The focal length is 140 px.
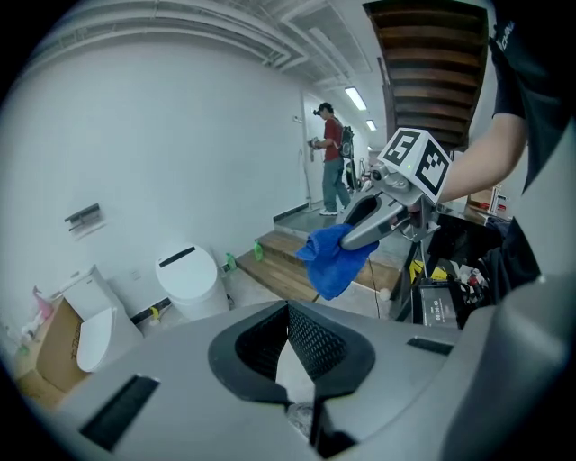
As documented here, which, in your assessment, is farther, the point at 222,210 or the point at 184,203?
the point at 222,210

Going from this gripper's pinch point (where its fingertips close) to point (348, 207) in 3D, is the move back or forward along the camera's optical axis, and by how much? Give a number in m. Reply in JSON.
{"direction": "forward", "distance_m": 0.123}

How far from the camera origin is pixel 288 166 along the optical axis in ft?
6.236

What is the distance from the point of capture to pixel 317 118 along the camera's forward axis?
6.988 ft

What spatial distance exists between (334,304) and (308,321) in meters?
1.166

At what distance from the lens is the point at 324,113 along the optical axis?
1.683 meters

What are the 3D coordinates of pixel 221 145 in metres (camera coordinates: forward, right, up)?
(1.162, -0.655, 0.870)

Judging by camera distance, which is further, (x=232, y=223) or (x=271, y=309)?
(x=232, y=223)

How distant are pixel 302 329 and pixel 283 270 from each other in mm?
1283

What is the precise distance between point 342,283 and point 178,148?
4.829ft

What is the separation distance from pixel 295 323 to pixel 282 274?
1.235 m

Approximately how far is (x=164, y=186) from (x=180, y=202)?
19.3 cm

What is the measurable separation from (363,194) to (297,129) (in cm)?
226.1

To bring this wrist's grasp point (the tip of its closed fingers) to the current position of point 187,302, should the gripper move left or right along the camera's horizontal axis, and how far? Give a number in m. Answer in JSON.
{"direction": "left", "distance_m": 0.577}

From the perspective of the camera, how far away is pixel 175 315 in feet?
3.076

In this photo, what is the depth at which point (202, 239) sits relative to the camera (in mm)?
1231

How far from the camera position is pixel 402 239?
1.268 metres

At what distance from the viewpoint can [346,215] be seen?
22.4 cm

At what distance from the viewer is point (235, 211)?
1.456 meters

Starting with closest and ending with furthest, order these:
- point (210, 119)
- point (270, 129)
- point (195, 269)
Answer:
point (195, 269)
point (210, 119)
point (270, 129)

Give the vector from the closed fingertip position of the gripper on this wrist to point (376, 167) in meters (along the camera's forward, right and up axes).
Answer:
(0.067, 0.130, 0.152)

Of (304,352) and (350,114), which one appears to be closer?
(304,352)

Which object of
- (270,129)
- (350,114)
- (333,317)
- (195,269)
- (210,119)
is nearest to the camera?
(333,317)

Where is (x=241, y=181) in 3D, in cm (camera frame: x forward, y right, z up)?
(142.8, -50.6, 56.2)

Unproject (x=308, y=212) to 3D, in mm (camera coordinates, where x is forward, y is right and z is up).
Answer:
(2274, 358, 335)

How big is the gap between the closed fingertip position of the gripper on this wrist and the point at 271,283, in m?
1.159

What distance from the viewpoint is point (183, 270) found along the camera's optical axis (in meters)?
0.794
